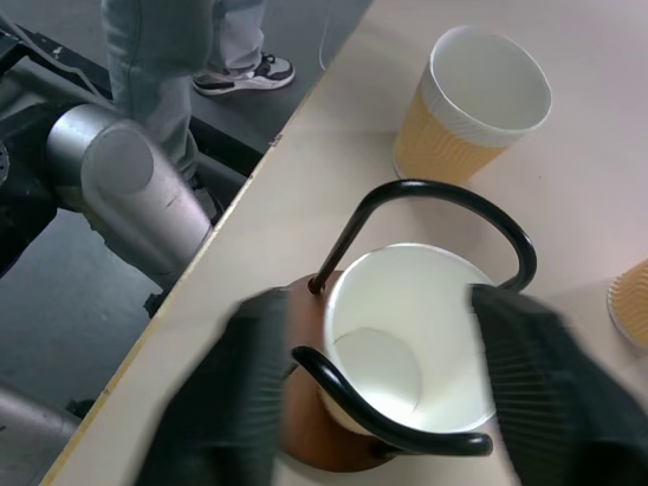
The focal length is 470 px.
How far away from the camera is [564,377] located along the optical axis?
0.069 metres

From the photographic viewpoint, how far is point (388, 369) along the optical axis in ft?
0.828

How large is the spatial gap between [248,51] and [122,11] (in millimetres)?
322

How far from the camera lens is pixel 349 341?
25.3cm

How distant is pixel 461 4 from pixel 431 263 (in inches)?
11.98

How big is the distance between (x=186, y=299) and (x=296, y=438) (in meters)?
0.091

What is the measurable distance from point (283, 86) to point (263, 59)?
0.089m

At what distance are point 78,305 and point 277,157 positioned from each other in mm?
868

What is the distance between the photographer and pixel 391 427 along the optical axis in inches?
6.08

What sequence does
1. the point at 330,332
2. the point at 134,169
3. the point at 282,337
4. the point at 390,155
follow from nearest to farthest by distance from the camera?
the point at 282,337, the point at 330,332, the point at 390,155, the point at 134,169

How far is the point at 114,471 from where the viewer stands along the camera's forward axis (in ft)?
0.699

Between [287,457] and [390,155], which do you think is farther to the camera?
[390,155]

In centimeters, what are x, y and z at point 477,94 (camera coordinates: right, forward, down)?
(9.9, 29.8, -9.6)

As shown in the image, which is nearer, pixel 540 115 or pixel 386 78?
pixel 540 115

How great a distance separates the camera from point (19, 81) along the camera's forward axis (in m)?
1.059

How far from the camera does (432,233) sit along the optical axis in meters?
0.302

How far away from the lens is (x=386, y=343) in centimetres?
25.7

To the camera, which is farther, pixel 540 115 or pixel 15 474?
pixel 15 474

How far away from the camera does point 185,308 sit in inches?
9.71

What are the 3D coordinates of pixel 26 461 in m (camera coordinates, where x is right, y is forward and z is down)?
(-0.236, 0.369, 0.174)

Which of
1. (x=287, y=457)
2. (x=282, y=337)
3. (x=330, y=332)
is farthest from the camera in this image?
(x=287, y=457)

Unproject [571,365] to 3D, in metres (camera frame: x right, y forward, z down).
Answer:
(0.038, 0.071, 0.019)

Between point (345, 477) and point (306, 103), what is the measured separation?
0.751 feet
